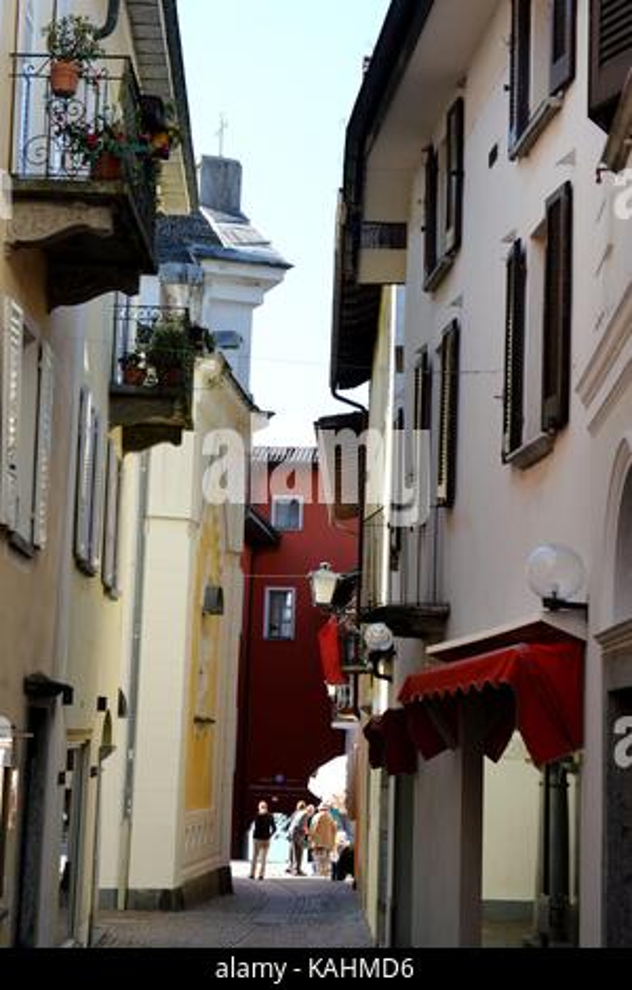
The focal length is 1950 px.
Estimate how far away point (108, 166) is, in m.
14.25
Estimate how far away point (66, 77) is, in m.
14.15
